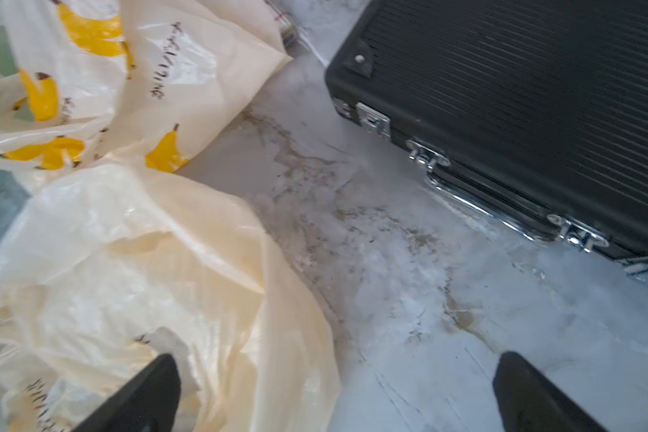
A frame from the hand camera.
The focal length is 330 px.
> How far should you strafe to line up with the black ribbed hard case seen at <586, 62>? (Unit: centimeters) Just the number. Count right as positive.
15.5
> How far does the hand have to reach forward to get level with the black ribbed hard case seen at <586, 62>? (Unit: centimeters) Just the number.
15.6
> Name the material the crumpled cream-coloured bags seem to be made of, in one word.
Plastic
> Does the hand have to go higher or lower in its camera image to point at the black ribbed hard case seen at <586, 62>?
up
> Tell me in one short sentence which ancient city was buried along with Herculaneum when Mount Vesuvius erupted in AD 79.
The Roman city of Pompeii was buried in that eruption.
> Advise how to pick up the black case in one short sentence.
Check that the latches are closed, then grip it firmly by its handle and lift.
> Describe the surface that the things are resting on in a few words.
A grey marble-patterned surface
